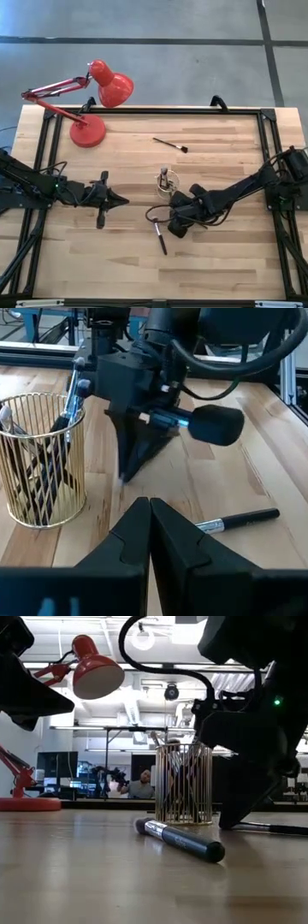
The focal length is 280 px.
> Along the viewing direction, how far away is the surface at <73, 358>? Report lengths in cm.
59 centimetres
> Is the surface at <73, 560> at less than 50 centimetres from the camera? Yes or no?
yes
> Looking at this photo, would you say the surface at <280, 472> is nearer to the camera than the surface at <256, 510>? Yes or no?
no
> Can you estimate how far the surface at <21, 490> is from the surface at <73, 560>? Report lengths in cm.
8 centimetres
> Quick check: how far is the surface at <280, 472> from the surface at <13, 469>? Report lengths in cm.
31 centimetres
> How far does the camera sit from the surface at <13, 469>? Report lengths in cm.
22 centimetres
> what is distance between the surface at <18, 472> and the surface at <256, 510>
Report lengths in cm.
24 centimetres
